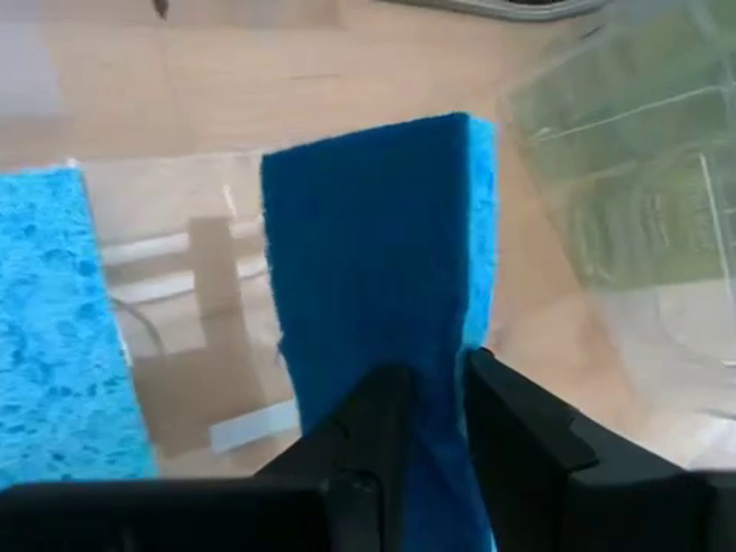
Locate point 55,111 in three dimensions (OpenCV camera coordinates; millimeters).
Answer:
(-82, -43, 132)

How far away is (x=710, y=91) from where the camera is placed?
0.615ft

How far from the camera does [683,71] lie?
0.191 metres

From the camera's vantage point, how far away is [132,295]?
0.454 feet

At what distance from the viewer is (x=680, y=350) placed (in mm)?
268

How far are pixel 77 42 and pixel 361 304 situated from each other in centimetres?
10.9

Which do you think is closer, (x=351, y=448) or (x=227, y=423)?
(x=351, y=448)

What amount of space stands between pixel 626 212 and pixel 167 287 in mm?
218

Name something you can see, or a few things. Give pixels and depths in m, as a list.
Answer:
- blue sponge [379, 262]: 0.096 m

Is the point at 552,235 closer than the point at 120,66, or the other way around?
the point at 120,66

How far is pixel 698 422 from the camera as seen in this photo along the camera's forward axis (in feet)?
1.003

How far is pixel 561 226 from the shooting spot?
25.2 centimetres

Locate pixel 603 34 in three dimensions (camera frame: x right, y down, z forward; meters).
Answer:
(0.101, -0.103, 0.208)

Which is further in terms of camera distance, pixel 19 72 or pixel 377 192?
pixel 19 72

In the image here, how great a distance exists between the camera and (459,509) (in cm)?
9.5

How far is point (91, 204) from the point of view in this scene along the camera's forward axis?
0.134 m

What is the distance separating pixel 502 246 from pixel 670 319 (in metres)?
0.113

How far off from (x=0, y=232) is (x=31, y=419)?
42 millimetres
